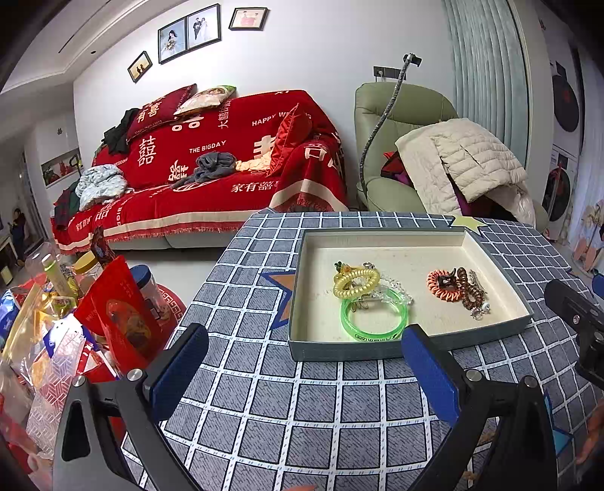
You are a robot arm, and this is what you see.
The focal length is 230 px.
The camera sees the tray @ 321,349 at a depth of 198 millimeters.
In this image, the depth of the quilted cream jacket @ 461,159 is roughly 581 millimeters.
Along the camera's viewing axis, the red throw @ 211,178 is 1195 millimeters out.
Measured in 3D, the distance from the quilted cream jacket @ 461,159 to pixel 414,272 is 558 millimeters.
